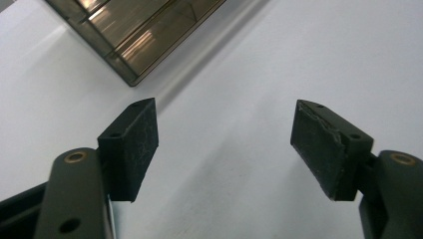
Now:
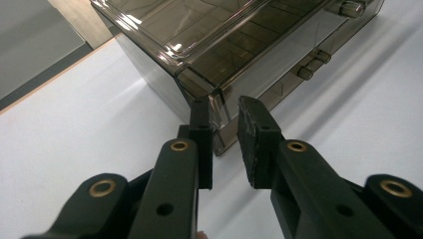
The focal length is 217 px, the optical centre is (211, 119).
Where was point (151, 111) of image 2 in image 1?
[69, 55]
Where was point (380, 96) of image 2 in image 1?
[294, 8]
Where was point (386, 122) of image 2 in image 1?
[296, 33]
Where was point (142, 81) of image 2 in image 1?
[61, 27]
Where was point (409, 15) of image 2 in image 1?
out of view
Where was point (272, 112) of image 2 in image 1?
[189, 38]
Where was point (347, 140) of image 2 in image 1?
[258, 54]
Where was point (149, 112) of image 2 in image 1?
[67, 57]
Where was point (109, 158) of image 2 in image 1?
[25, 107]
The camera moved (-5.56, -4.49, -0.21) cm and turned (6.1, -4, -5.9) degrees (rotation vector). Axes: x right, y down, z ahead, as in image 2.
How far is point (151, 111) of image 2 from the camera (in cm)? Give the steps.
Match in image 1: (69, 55)
Lens distortion: small
Corrected for the turn = (69, 55) rotated by (-6.1, 4, 5.9) degrees = (99, 69)
Disparity in x = 99 - 151 = -52 px
Pixels from centre = 99 - 211 = -112 px
Depth = (focal length * move right - pixels from centre * move ahead) / disparity = (217 * (-5.56) - (-112) * (-0.21)) / (-52) = (-1206.52 - 23.52) / (-52) = -1230.04 / (-52) = 23.7 cm
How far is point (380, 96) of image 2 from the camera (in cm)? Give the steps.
Match in image 1: (294, 8)
Lens distortion: small
Corrected for the turn = (294, 8) rotated by (-6.1, 4, 5.9) degrees = (317, 42)
Disparity in x = 317 - 380 = -63 px
Pixels from centre = 317 - 211 = 106 px
Depth = (focal length * move right - pixels from centre * move ahead) / disparity = (217 * (-5.56) - 106 * (-0.21)) / (-63) = (-1206.52 - (-22.26)) / (-63) = -1184.26 / (-63) = 18.8 cm
